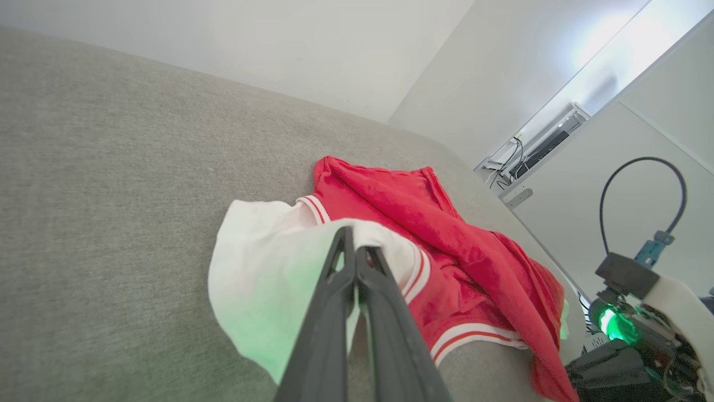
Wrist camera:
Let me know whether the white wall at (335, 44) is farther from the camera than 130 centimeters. no
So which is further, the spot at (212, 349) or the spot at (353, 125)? the spot at (353, 125)
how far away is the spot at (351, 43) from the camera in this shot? 54.6 centimeters
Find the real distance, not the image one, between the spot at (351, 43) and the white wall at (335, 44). 3.4 centimeters
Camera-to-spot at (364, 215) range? 25.7 centimeters
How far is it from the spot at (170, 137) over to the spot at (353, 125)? 22.8 centimeters
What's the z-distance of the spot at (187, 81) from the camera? 26.2 centimeters
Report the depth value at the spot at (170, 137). 20.2 centimeters
